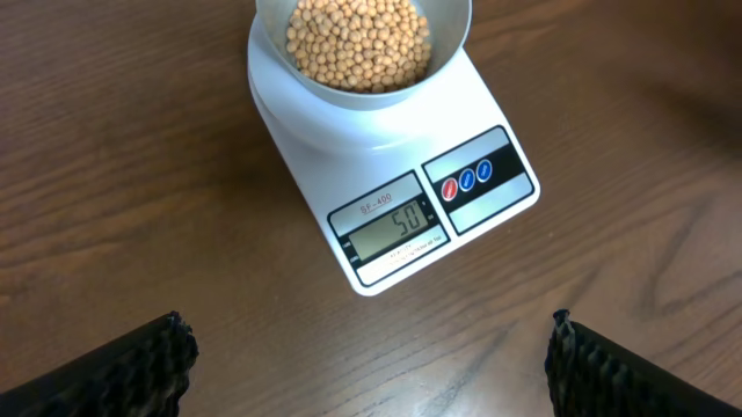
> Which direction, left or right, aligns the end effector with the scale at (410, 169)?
Right
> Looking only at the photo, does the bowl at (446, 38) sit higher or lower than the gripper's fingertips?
Higher
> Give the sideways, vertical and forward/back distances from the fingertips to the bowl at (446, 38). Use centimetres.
Right 4.5 cm, up 6.5 cm, forward 18.2 cm
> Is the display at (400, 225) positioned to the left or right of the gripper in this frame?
Right
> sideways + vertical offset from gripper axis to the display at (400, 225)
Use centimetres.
Right 1.8 cm, down 4.9 cm
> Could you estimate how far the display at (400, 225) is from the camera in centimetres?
Around 25.3 cm
